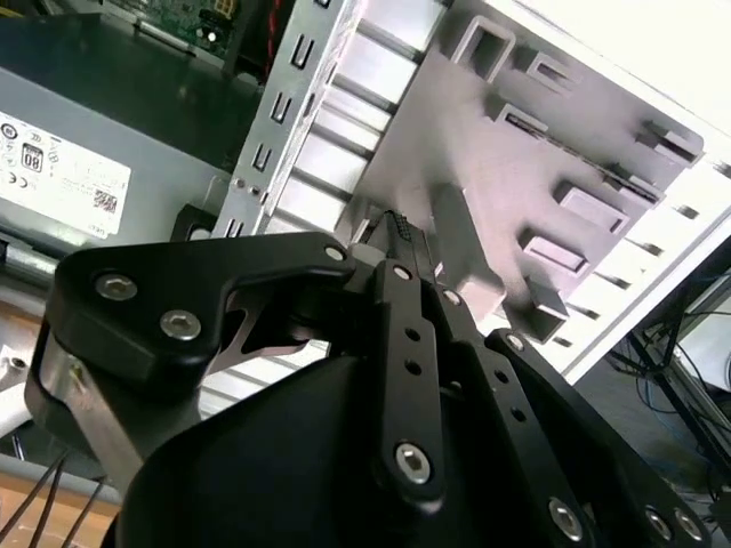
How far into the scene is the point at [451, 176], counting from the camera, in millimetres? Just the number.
355
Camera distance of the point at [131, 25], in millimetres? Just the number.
304
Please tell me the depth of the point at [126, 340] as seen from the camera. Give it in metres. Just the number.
0.070
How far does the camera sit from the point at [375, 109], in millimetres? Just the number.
337
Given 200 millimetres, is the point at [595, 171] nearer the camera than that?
No.
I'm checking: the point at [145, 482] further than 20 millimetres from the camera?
Yes.
